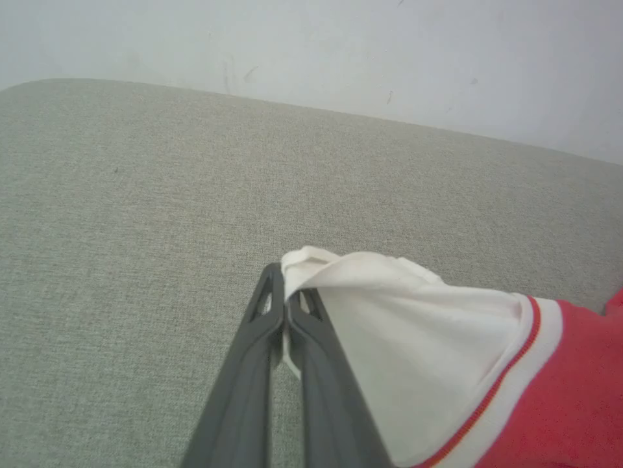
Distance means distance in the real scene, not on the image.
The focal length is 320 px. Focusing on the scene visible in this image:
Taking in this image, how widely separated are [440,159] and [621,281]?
17.5 centimetres

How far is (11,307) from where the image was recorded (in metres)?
0.15

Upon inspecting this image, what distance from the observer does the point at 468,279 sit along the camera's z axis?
216mm

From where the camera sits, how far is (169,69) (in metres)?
0.45

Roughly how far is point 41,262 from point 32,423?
8.9 cm

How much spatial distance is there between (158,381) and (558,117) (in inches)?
27.78

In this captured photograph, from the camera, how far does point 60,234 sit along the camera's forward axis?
18.6 centimetres

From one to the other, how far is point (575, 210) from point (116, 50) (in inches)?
23.09

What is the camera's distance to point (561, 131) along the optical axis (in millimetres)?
575

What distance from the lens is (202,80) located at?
46.0 centimetres

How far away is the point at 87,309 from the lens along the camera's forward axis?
6.10 inches

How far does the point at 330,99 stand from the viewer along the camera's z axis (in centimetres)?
50.1

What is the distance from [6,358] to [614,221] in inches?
17.50

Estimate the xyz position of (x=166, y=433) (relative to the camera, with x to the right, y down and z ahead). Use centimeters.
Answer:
(-5.8, 8.1, 12.5)

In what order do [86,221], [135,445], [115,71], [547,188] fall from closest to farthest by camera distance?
1. [135,445]
2. [86,221]
3. [547,188]
4. [115,71]

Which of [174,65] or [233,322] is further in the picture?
[174,65]

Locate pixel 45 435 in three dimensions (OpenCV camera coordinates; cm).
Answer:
(-10.5, 8.0, 11.8)

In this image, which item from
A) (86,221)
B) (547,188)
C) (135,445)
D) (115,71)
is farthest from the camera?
(115,71)

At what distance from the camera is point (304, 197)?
24.5 centimetres

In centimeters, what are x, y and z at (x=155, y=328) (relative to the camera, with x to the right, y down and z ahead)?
(-7.7, 4.7, 15.4)

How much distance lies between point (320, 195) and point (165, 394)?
0.547 feet

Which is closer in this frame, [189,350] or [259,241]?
[189,350]

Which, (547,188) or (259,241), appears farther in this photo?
(547,188)
